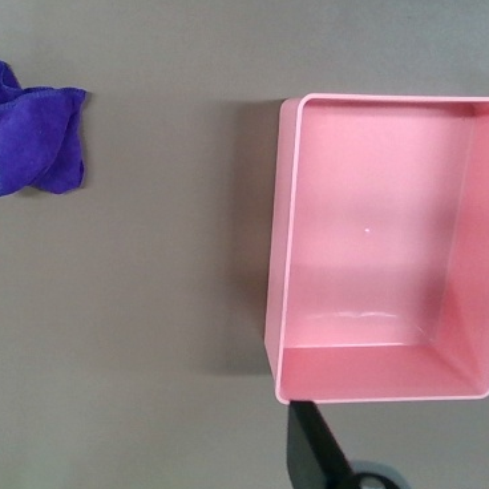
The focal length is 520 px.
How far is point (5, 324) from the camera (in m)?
0.613
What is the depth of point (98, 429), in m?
0.662
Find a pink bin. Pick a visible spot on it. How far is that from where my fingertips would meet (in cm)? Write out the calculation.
Where the fingertips would meet: at (142, 409), depth ~ 16.4 cm
Pink bin: at (371, 371), depth ~ 59.7 cm
Forward = object depth - fingertip depth = 59.7 - 16.4 = 43.3 cm
Right of the fingertips ~ 23.8 cm
Down from the fingertips ~ 11.4 cm
Distance = sqrt(forward**2 + right**2 + down**2) = sqrt(43.3**2 + 23.8**2 + 11.4**2) = 50.7 cm
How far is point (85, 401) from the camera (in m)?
0.649
